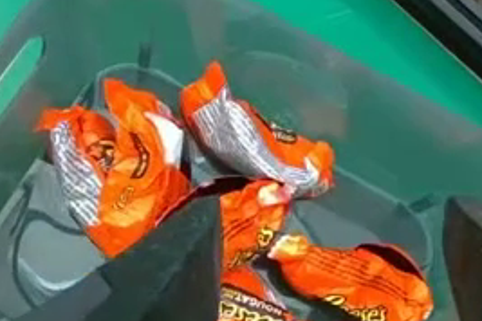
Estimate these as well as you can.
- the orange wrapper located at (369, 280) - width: 0.029 meters
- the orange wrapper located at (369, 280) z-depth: 0.236 meters
